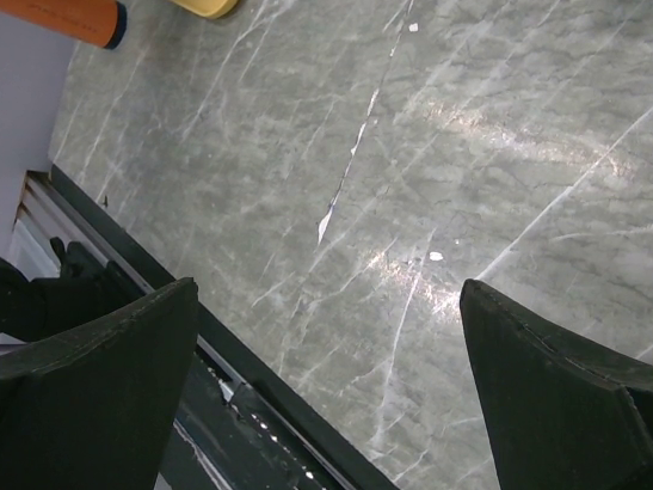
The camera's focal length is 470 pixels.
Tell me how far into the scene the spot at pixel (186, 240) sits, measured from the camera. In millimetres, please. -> About 429 mm.
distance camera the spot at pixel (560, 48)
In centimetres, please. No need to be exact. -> About 23 cm.
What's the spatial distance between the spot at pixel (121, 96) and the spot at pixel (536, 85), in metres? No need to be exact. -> About 0.45 m.
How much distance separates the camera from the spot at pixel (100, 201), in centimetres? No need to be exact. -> About 54 cm.
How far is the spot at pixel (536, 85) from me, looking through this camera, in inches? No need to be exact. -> About 9 in.
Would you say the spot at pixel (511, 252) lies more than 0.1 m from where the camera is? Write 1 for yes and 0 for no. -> 1
